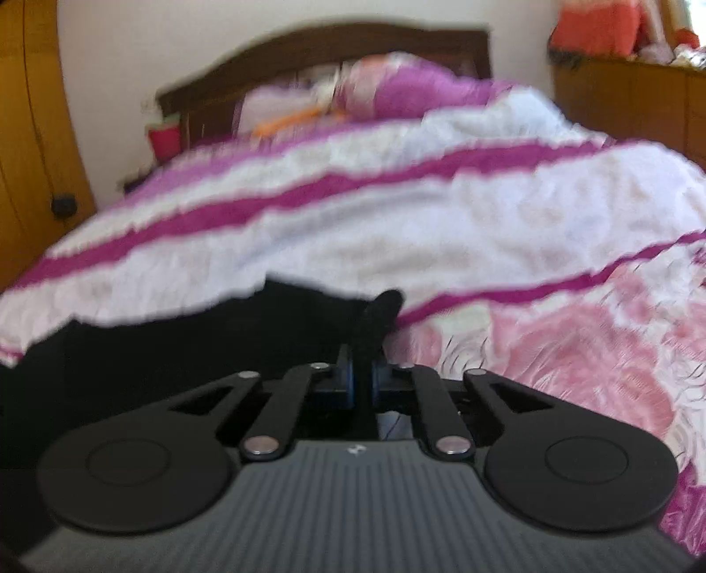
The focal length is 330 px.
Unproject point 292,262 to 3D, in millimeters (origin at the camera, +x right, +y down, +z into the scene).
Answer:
(-55, -8, 275)

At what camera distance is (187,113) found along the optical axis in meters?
1.688

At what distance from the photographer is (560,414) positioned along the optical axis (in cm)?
5.9

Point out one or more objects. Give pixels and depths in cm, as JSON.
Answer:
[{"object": "cardigan", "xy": [185, 348], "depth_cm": 20.5}]

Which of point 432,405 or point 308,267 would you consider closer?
point 432,405

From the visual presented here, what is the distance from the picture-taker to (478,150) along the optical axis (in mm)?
469

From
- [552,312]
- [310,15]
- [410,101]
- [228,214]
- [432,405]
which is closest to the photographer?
[432,405]

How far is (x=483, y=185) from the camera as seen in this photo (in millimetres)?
325

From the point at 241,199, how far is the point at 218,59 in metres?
1.786

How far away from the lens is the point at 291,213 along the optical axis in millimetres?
337

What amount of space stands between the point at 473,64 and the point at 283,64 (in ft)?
3.732

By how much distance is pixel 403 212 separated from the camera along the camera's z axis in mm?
302

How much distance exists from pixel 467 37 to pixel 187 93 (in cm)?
177.5

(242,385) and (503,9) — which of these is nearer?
(242,385)

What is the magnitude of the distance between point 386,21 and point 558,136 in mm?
1543

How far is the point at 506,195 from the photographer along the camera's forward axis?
0.300 meters

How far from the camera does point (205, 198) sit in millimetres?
565

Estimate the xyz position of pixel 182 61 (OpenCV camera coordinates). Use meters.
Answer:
(-1.130, -1.365, 1.576)
